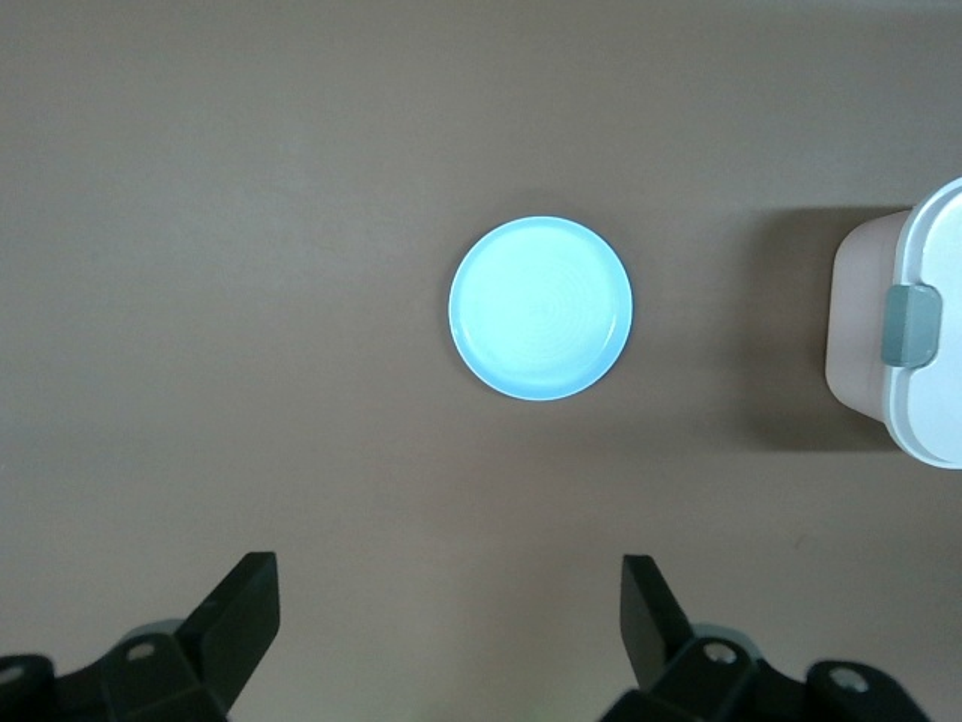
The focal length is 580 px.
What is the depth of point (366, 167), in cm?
58.7
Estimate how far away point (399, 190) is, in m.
0.591
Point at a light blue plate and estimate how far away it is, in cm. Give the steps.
Position in the image: (541, 309)
Opposite edges: (448, 309), (633, 309)
Size in pixels = 633 − 448 = 185 px
Physical size ≈ 18.7 cm
Distance from the camera = focal length × physical size / size in pixels = 580 × 18.7 / 185 = 58.6 cm
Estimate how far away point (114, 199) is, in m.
0.591
